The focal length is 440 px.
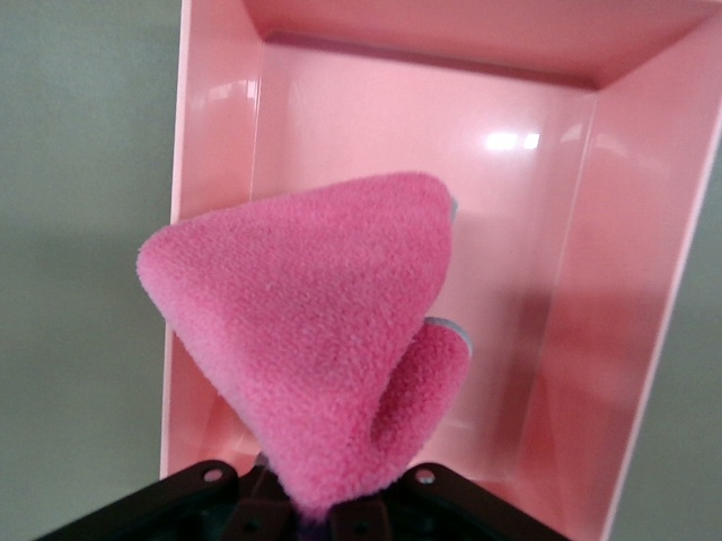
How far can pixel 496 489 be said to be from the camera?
332mm

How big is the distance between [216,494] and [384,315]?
2.46 inches

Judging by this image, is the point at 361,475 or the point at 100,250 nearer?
the point at 361,475

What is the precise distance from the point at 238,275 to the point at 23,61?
0.871ft

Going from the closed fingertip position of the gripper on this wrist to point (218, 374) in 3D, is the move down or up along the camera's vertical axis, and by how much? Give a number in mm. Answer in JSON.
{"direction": "up", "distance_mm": 32}

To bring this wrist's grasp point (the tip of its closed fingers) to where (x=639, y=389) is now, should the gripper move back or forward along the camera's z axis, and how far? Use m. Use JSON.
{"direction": "forward", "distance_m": 0.054}

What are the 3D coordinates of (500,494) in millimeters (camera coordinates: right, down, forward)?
(104, 169, 330)

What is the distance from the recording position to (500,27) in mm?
222

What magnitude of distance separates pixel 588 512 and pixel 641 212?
170 millimetres

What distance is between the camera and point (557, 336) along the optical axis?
30.0cm

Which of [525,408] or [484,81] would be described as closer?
[484,81]

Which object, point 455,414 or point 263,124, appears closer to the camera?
point 263,124

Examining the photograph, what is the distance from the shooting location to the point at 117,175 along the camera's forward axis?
0.956 ft

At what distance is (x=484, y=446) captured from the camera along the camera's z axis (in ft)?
1.08

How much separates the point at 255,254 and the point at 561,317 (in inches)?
9.18

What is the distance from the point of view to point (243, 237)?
14.8cm

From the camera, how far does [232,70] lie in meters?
0.23

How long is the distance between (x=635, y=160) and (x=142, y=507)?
0.885 feet

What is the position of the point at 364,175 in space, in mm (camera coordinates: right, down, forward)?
(1, -64, 289)

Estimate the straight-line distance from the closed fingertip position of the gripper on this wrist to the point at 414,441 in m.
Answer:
0.06

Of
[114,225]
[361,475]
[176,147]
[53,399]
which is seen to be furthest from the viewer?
[53,399]

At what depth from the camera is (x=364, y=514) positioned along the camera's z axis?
91 mm

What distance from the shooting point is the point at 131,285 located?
30.6 centimetres

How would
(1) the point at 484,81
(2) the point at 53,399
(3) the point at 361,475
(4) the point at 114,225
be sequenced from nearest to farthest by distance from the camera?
(3) the point at 361,475 → (1) the point at 484,81 → (4) the point at 114,225 → (2) the point at 53,399

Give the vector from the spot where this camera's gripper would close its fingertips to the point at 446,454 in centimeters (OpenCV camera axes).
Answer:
(7.4, 7.9, 16.7)

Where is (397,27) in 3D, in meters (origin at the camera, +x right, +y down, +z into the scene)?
(0.019, -0.134, 0.238)

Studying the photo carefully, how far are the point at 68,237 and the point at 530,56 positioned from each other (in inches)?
12.66
